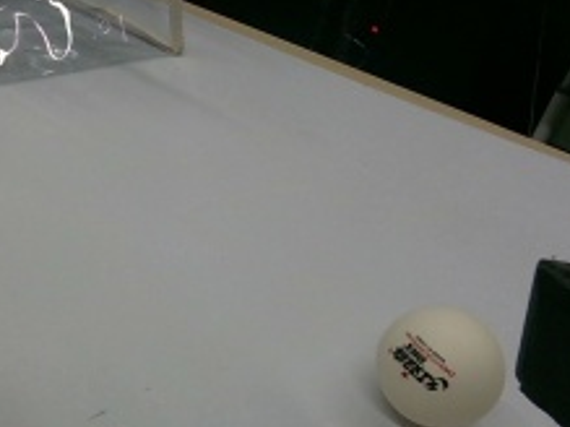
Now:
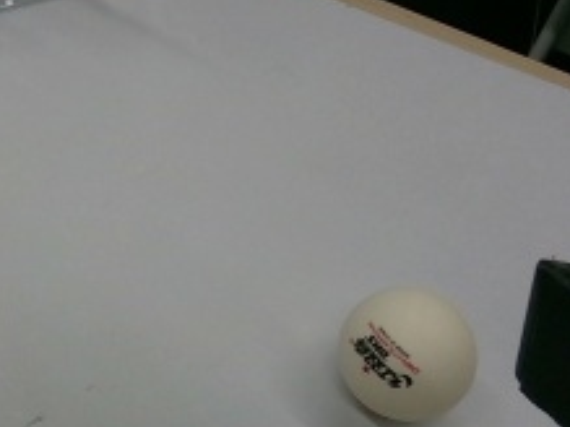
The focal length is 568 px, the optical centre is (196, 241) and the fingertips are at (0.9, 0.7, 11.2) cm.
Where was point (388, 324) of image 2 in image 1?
[424, 333]
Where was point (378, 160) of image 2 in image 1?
[398, 212]
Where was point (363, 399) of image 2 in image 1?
[399, 408]
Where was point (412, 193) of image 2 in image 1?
[431, 241]
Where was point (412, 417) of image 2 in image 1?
[447, 424]
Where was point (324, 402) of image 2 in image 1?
[361, 412]
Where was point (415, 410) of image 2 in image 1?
[450, 416]
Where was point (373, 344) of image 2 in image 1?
[411, 351]
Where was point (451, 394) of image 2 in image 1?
[484, 399]
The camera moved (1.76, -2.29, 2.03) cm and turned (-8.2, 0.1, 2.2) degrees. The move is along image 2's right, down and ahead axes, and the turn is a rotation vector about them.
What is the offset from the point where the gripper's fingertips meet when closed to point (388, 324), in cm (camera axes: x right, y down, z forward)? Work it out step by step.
In image 1: (424, 333)
Lens distortion: small
With the camera's turn undone = (424, 333) rotated by (8.2, -0.1, -2.2) degrees = (422, 242)
Shift in y = 242 - 324 = -82 px
Pixels from centre = 242 - 241 = 1 px
Depth = (focal length × move down - pixels from centre × move ahead) / shift = (568 × (-2.29) - 1 × 2.03) / (-82) = (-1300.72 - 2.03) / (-82) = -1302.75 / (-82) = 15.9 cm
Right of the camera = (x - centre x) × depth / focal length = (388 - 196) × 15.9 / 568 = 5.4 cm
Down from the camera = (y - centre y) × depth / focal length = (324 - 241) × 15.9 / 568 = 2.3 cm
Offset = (right, down, depth) - fingertips = (5.4, 2.3, 15.9) - (0.9, 0.7, 11.2) = (4.5, 1.6, 4.7) cm
Would closing now pinch that exact spot? no
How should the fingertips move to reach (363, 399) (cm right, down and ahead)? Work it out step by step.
In image 1: (399, 408)
Lens distortion: small
With the camera's turn undone = (399, 408) rotated by (8.2, -0.1, -2.2) degrees = (396, 315)
Shift in y = 315 - 399 = -84 px
Pixels from centre = 315 - 241 = 74 px
Depth = (focal length × move down - pixels from centre × move ahead) / shift = (568 × (-2.29) - 74 × 2.03) / (-84) = (-1300.72 - 150.22) / (-84) = -1450.94 / (-84) = 17.3 cm
Right of the camera = (x - centre x) × depth / focal length = (363 - 196) × 17.3 / 568 = 5.1 cm
Down from the camera = (y - centre y) × depth / focal length = (399 - 241) × 17.3 / 568 = 4.8 cm
Offset = (right, down, depth) - fingertips = (5.1, 4.8, 17.3) - (0.9, 0.7, 11.2) = (4.2, 4.1, 6.1) cm
Would closing now pinch that exact spot? no
